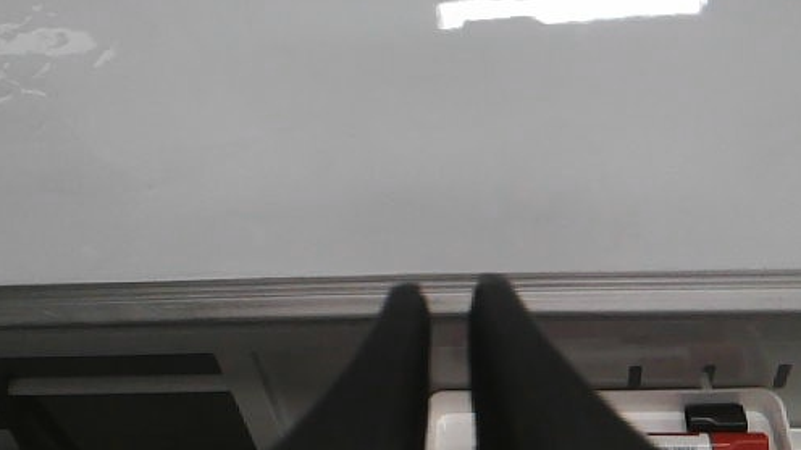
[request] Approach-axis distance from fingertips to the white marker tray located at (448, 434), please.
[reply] 26.1 cm.
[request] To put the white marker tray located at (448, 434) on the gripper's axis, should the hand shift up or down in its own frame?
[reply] Down.
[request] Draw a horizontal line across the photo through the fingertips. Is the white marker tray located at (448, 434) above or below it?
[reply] Below.
